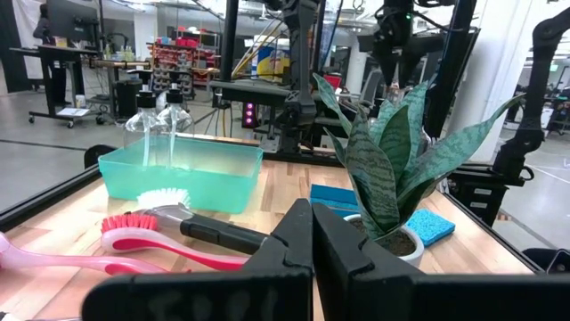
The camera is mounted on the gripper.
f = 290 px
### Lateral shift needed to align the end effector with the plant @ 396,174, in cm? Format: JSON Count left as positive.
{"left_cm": -10.3}

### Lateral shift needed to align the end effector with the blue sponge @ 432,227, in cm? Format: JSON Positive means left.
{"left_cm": -23.3}

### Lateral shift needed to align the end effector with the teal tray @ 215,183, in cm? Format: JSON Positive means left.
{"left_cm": 12.7}

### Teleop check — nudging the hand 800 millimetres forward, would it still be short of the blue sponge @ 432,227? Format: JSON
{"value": false}

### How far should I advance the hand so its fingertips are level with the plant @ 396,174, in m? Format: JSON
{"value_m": 0.182}

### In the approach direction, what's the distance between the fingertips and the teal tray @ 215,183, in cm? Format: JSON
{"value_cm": 32.8}

